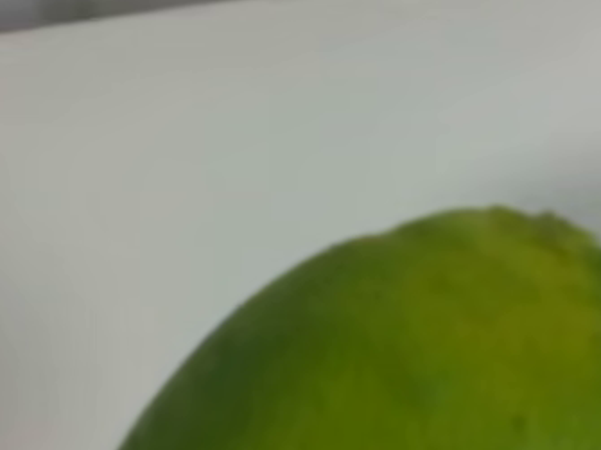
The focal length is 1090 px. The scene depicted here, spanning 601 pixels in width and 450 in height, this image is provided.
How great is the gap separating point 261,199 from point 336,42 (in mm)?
51

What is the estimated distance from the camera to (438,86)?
300 millimetres

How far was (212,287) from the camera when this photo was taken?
0.283 meters

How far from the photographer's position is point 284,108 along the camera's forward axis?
0.981 ft

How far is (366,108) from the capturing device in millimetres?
299

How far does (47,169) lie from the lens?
29.5cm

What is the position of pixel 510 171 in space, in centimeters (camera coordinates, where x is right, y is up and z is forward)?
(5.6, 1.5, 29.2)

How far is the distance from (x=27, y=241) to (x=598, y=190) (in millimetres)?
150

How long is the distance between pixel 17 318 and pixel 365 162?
0.098 m

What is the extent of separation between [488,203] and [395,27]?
5.7 cm

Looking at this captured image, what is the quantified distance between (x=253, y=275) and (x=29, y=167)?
66mm

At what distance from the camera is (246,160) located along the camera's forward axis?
29.4cm

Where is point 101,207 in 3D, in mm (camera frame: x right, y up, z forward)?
(-52, 5, 291)

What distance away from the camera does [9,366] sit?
0.277m

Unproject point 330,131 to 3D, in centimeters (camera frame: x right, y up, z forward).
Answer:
(0.8, 2.5, 29.6)

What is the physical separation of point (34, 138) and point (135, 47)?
0.121 ft

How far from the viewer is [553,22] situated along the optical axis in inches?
12.03

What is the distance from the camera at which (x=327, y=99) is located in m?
0.300
